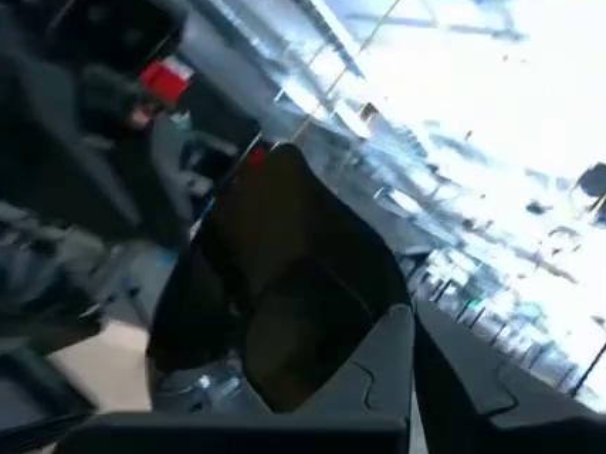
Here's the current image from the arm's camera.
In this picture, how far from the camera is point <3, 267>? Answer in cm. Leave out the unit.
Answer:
34.1
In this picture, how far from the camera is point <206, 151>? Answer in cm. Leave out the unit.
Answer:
27.3
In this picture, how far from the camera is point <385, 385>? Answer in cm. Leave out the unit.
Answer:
6.4
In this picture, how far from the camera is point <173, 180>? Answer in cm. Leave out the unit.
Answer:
20.8
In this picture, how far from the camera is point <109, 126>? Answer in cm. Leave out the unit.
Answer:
23.4
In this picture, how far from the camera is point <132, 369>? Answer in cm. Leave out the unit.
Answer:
37.2
